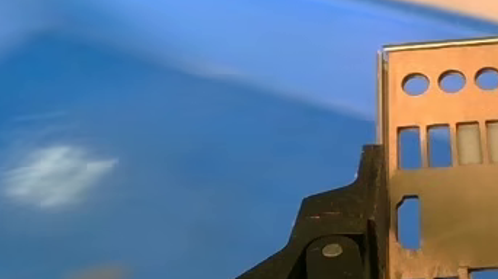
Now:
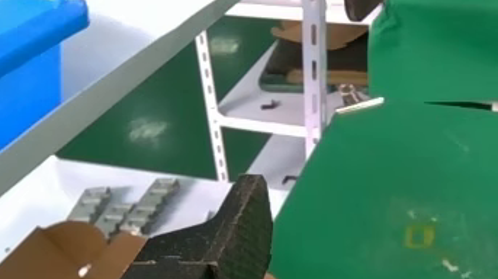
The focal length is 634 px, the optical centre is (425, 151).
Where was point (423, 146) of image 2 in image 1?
out of view
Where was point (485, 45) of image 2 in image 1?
out of view
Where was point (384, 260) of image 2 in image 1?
out of view
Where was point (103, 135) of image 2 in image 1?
hidden
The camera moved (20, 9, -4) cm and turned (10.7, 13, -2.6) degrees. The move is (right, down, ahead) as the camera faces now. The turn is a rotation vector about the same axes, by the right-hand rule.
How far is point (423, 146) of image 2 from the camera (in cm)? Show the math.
Same point in image 1: out of view, so can't triangulate
Depth by eye ≈ 83.2 cm
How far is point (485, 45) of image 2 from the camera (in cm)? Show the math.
Same point in image 1: out of view, so can't triangulate
Depth by eye ≈ 143.6 cm
